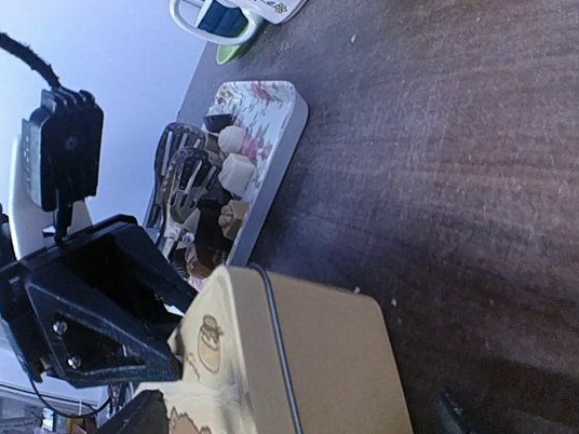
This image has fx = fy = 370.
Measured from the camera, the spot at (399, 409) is 10 centimetres away.
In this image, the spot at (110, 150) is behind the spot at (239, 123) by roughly 38 centimetres.
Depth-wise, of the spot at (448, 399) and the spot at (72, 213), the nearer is the spot at (448, 399).
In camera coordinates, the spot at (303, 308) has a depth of 11 centimetres.
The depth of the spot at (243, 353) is 9 centimetres.
